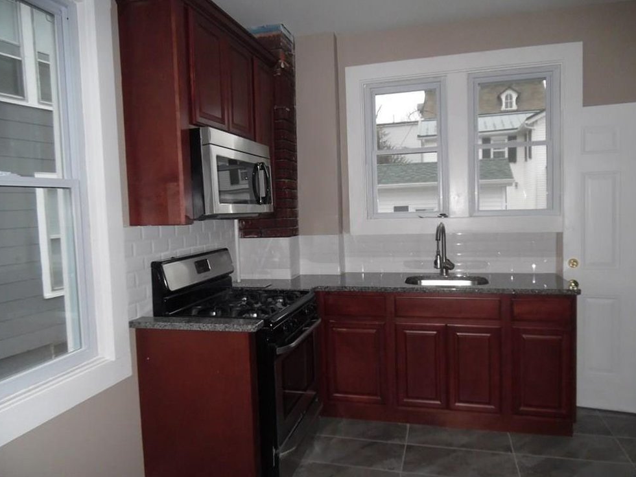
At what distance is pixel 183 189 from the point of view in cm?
219

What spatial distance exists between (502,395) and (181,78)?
249 cm

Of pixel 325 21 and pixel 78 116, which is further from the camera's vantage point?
pixel 325 21

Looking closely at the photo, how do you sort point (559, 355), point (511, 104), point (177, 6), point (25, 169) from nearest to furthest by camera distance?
point (25, 169)
point (177, 6)
point (559, 355)
point (511, 104)

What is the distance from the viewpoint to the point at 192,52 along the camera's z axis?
2227 millimetres

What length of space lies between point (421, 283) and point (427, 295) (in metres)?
0.40

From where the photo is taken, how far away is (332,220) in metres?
3.46

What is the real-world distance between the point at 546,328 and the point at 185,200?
2.13 metres

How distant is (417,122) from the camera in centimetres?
347

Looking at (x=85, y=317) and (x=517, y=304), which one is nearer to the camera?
(x=85, y=317)

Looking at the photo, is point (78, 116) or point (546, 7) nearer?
point (78, 116)

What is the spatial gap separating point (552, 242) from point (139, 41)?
9.31 feet

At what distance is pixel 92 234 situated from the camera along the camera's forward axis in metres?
2.06

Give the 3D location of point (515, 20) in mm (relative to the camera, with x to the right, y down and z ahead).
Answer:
(1336, -1474, 3188)

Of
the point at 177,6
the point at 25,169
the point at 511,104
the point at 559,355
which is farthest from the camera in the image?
the point at 511,104

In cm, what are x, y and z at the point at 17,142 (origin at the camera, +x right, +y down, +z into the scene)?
(-114, -36, 179)

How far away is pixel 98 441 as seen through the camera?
2020 millimetres

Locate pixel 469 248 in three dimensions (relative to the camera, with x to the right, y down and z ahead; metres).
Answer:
(1.08, 0.07, 3.39)

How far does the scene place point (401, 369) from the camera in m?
2.94

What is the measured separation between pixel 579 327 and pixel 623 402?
54 centimetres

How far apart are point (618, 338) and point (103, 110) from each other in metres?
3.29

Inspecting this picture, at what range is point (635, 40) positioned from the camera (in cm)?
303

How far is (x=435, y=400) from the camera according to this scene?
114 inches
